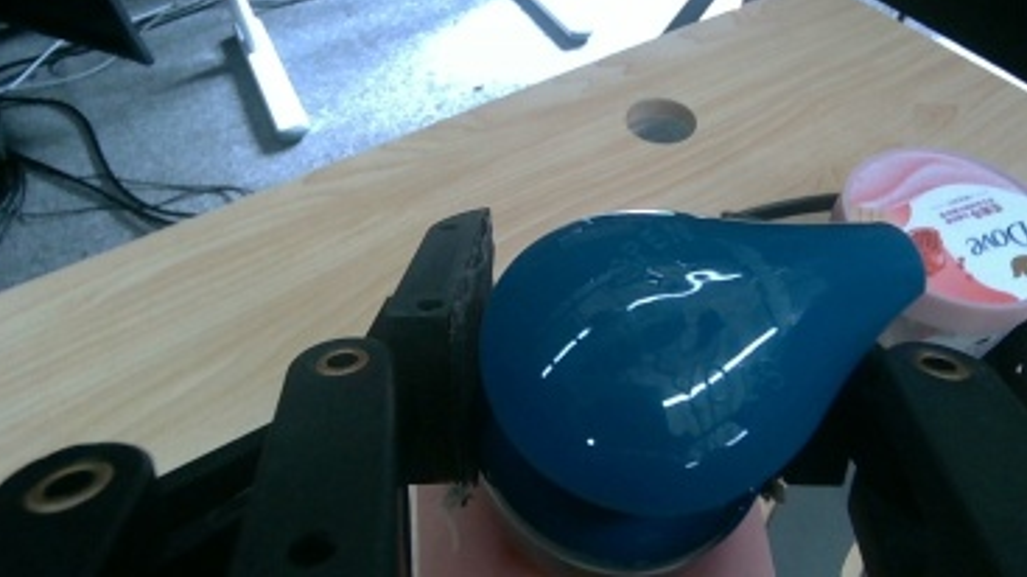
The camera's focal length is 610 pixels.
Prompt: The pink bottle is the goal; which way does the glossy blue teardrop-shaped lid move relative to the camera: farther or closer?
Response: Farther

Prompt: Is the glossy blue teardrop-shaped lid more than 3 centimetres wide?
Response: Yes

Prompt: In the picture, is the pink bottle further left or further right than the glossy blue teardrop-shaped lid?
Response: Right

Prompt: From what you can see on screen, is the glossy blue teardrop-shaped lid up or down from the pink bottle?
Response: Down

